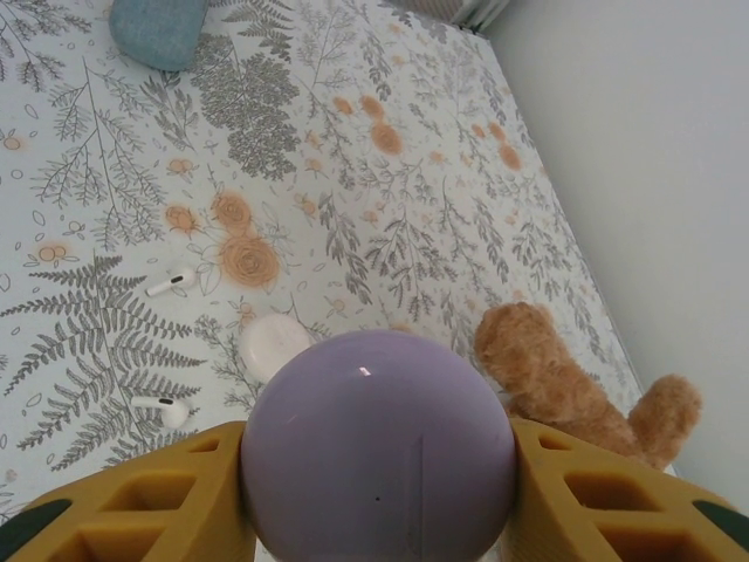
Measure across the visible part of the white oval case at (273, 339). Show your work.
Real size: about 4.5 cm
Opposite edges: (246, 363), (295, 321)
Size in pixels = sqrt((295 - 246)^2 + (363 - 321)^2) = 65 px
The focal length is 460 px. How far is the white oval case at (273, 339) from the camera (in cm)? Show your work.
Distance = focal length * real size / size in pixels = 460 * 4.5 / 65 = 31.8 cm
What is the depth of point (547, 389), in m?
0.337
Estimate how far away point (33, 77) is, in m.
0.314
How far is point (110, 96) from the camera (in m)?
0.339
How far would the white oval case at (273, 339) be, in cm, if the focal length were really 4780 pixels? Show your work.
Distance = focal length * real size / size in pixels = 4780 * 4.5 / 65 = 330.9 cm
